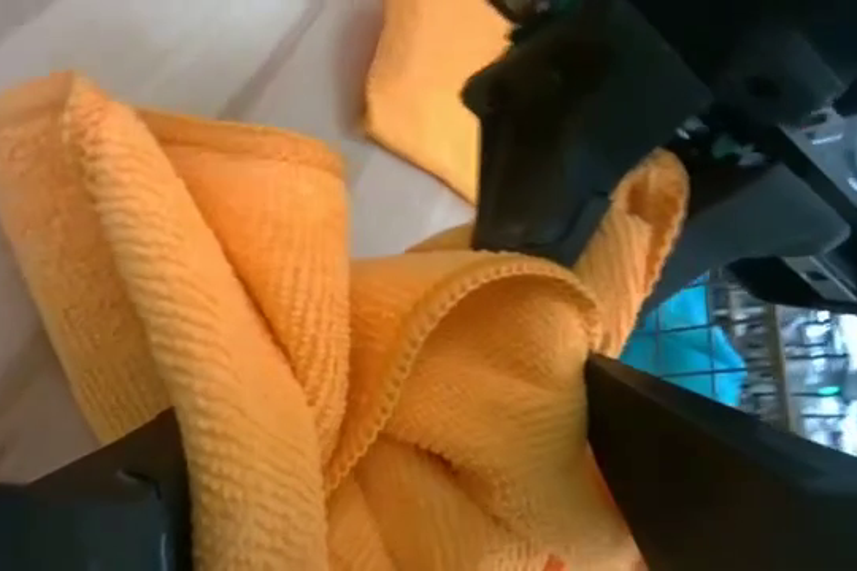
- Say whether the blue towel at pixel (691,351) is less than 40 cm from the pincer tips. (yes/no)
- yes
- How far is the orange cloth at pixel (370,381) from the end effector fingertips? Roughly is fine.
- 3 cm, roughly.
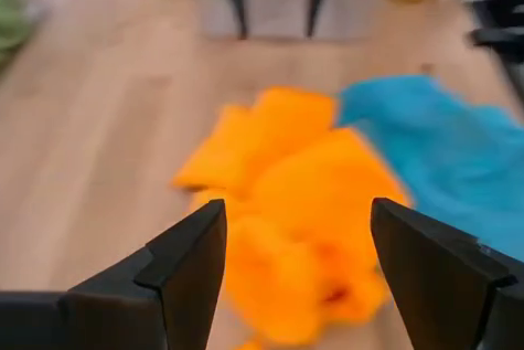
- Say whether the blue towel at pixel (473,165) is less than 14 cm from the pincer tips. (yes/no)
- no
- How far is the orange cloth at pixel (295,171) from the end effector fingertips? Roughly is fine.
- 15 cm, roughly.
